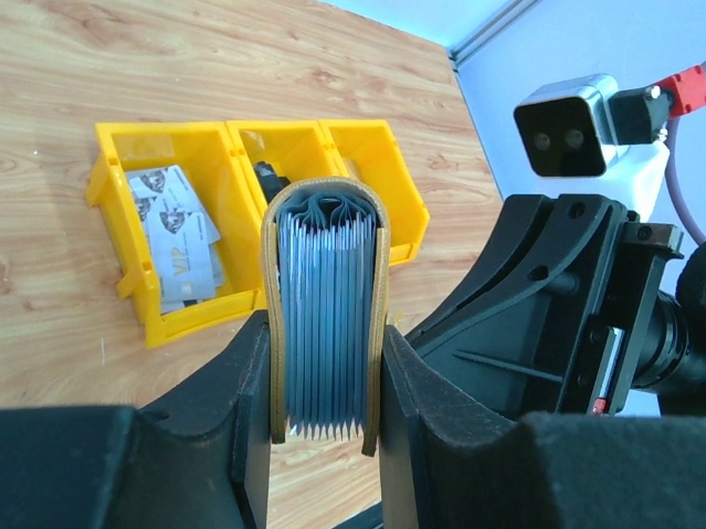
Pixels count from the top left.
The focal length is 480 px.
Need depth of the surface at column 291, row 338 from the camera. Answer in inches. roughly 4.6 inches
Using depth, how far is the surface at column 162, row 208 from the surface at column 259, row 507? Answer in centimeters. roughly 38.3 centimeters
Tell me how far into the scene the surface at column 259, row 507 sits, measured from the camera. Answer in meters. roughly 0.104 meters
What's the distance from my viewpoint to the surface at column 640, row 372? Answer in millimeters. roughly 221 millimeters
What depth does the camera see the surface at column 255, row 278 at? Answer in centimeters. roughly 44.9 centimeters
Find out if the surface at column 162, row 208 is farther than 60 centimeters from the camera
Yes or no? no
